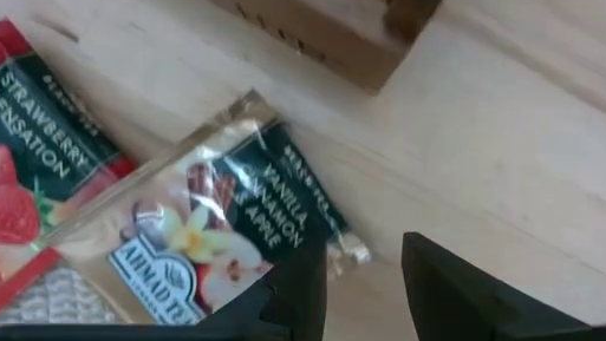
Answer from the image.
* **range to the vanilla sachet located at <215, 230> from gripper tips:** 5 centimetres
